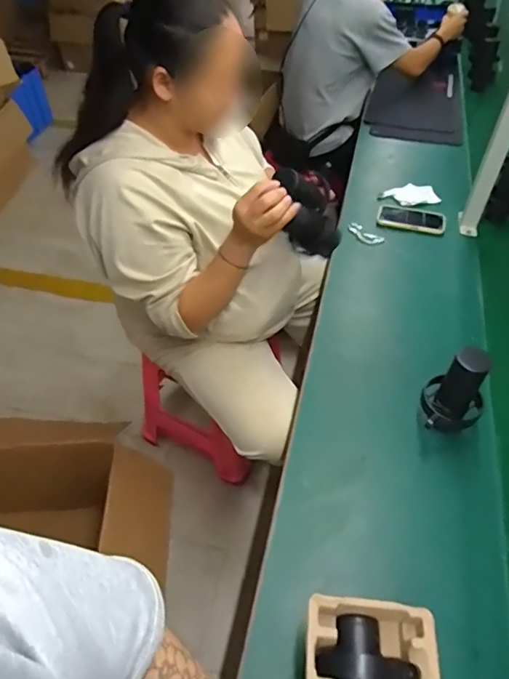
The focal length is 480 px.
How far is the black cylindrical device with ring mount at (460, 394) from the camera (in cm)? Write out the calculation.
Opposite edges: (463, 348), (462, 430)
Physical span across the view ≈ 13.6 cm
Apparent span = √((463 - 462)² + (430 - 348)²) = 82 px
Depth = focal length · physical span / apparent span = 480 · 13.6 / 82 = 79.6 cm
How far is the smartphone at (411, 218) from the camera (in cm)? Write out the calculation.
Opposite edges: (377, 214), (445, 226)
Physical span across the view ≈ 18.5 cm
Apparent span = √((445 - 377)² + (226 - 214)²) = 69 px
Depth = focal length · physical span / apparent span = 480 · 18.5 / 69 = 128.7 cm
